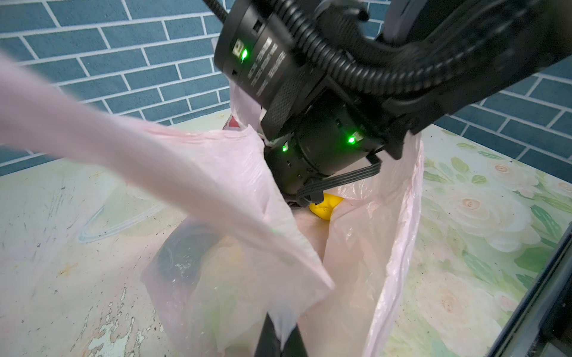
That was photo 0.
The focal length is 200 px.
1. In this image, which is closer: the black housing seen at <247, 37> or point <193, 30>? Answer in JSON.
{"answer": "black housing seen at <247, 37>"}
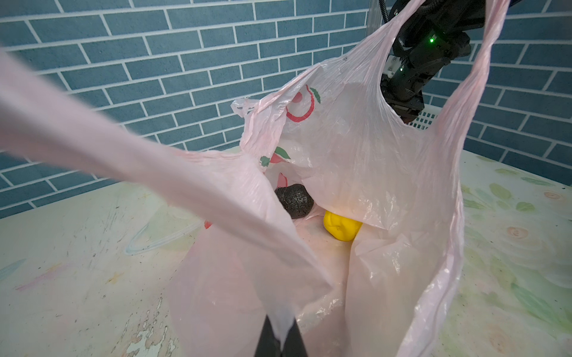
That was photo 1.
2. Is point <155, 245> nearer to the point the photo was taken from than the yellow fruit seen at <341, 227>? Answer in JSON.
{"answer": false}
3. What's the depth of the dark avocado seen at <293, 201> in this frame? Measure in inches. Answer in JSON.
{"answer_in": 13.4}
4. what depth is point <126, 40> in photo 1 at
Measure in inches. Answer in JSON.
{"answer_in": 18.3}
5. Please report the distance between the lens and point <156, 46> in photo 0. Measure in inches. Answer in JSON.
{"answer_in": 19.2}
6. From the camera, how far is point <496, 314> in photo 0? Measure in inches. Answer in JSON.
{"answer_in": 9.7}
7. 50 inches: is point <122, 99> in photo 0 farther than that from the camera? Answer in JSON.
{"answer": false}
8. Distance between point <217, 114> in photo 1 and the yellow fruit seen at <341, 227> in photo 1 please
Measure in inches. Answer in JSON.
{"answer_in": 20.3}
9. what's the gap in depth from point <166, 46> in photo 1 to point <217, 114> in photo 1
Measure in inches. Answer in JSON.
{"answer_in": 5.1}
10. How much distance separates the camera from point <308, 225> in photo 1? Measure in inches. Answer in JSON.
{"answer_in": 14.4}
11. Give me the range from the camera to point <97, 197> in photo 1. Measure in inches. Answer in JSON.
{"answer_in": 20.4}
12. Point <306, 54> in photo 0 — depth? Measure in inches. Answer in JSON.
{"answer_in": 3.9}
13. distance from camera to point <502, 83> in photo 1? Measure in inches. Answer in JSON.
{"answer_in": 19.2}
